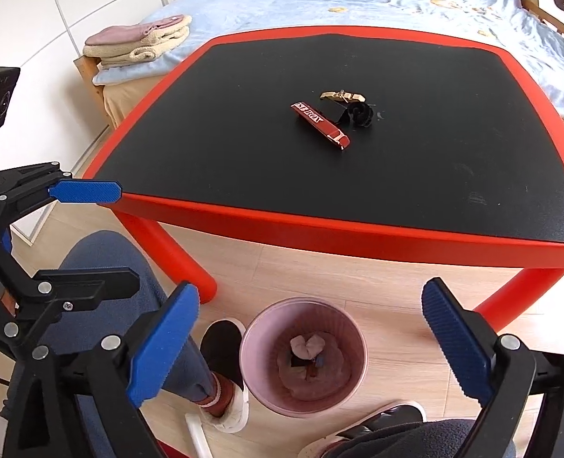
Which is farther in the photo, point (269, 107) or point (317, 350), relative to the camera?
point (317, 350)

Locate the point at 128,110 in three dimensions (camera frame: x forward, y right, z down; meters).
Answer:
(0.927, -0.605, -0.440)

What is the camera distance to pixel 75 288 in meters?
0.103

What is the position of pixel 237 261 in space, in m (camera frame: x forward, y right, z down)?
(0.790, -0.123, 0.090)

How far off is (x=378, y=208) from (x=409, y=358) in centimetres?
49.2

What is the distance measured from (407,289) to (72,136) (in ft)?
5.494

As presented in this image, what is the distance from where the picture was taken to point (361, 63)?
39.5cm

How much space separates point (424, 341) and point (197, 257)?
0.649m

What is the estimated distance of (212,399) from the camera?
454 millimetres

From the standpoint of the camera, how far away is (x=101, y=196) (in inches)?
7.37

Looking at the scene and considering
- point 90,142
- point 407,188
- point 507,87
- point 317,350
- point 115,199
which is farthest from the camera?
point 90,142

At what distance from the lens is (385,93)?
0.337m

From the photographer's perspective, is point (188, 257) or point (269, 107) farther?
point (188, 257)

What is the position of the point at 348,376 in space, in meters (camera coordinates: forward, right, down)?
(0.539, 0.132, 0.314)

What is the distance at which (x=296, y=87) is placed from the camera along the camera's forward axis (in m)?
0.378

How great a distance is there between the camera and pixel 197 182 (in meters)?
0.305

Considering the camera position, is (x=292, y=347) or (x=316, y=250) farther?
(x=292, y=347)

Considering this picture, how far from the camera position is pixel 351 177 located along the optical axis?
26.8 centimetres

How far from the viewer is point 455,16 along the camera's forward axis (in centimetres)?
68.3

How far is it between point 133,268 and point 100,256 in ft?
0.143

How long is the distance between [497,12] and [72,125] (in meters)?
2.199

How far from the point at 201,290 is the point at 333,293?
1.078ft

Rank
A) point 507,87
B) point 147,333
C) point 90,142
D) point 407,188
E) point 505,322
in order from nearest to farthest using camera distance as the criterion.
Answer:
point 147,333 → point 407,188 → point 507,87 → point 505,322 → point 90,142
